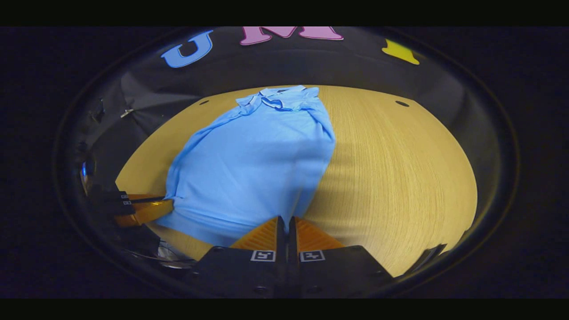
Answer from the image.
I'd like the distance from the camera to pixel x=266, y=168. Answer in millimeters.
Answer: The camera is 199mm from pixel x=266, y=168.
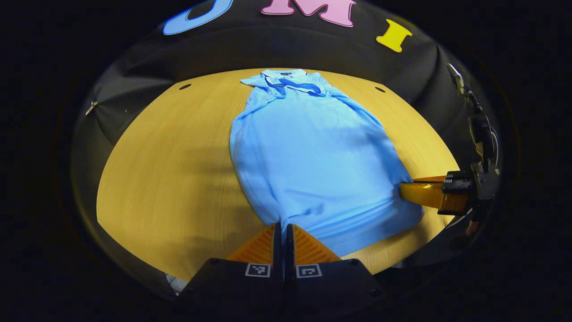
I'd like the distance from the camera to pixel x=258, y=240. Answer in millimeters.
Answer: The camera is 101mm from pixel x=258, y=240.
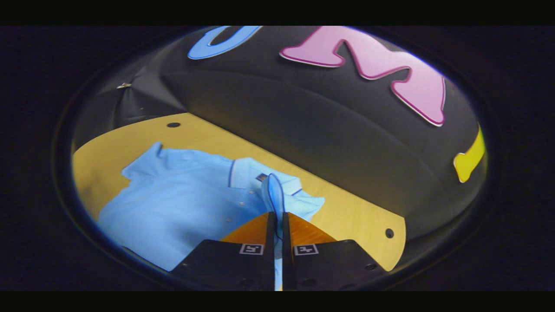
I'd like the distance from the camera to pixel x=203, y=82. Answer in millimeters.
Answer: The camera is 305mm from pixel x=203, y=82.
